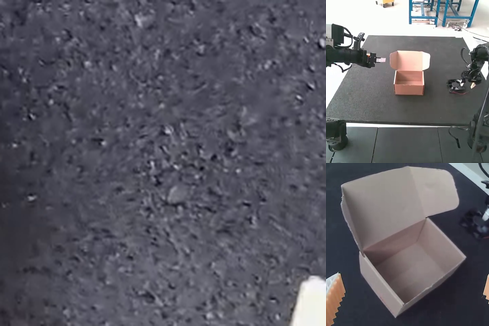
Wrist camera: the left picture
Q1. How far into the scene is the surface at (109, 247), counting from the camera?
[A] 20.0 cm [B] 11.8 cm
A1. B

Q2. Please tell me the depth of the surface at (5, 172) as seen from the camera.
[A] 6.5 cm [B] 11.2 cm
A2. B

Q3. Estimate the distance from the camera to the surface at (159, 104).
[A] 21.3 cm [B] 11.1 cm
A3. B

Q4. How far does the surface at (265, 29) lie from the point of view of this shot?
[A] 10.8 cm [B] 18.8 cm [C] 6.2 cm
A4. A

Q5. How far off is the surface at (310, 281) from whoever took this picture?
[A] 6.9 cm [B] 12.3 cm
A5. B

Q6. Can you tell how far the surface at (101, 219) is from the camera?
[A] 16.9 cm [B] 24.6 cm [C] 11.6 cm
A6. C

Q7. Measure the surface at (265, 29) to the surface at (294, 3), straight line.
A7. 0.5 cm

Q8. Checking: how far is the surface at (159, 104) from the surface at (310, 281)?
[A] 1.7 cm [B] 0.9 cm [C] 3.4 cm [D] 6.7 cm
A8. C

